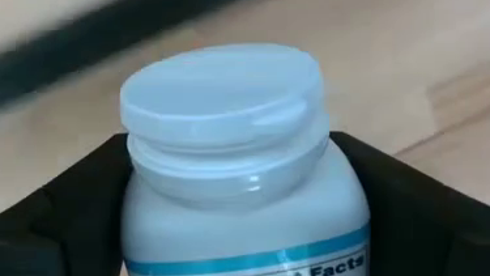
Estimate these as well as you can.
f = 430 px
Query: The distance from the gripper fingertips to the white medicine bottle at pixel column 245, row 213 is what?
Result: 3.6 cm
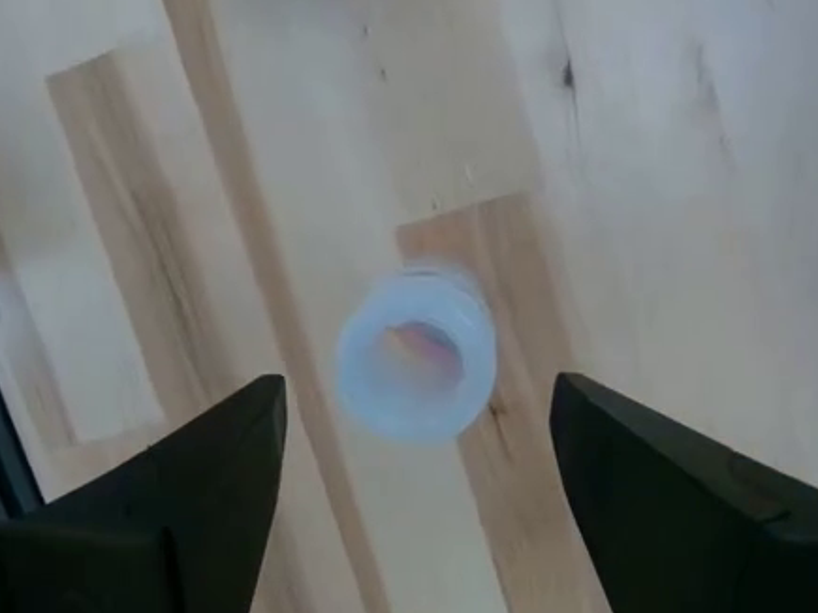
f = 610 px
Query: The distance from the gripper fingertips to the small translucent bottle at pixel column 425, row 403 is what?
Result: 0.9 cm
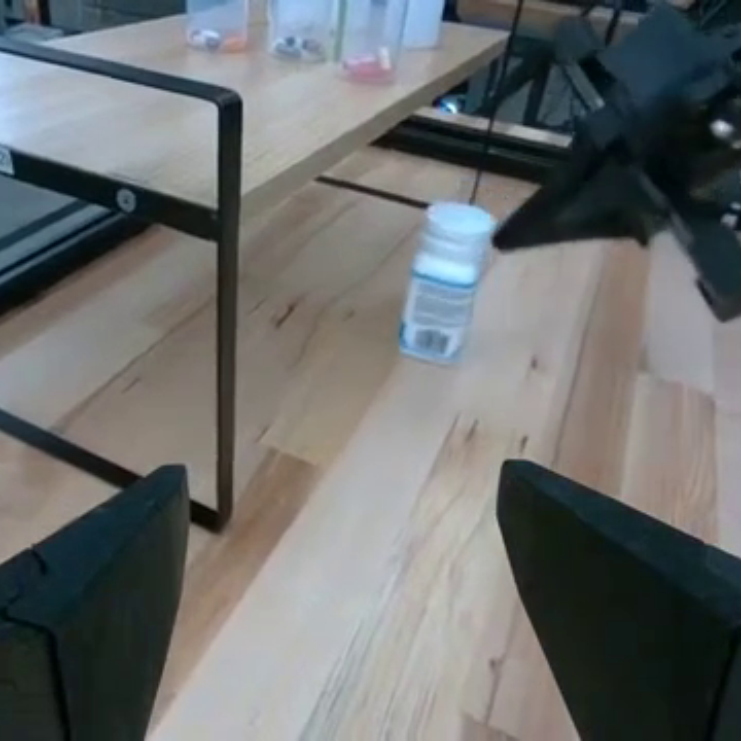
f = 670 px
Query: The distance from the gripper fingertips to the translucent bottle at pixel column 379, row 62 is what?
Result: 29.5 cm
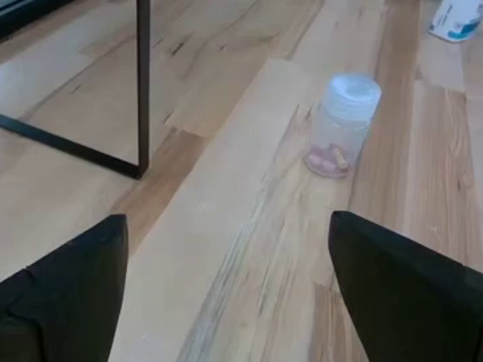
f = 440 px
Query: The distance from the gripper fingertips to the small translucent bottle at pixel column 352, row 93 is what?
Result: 18.1 cm
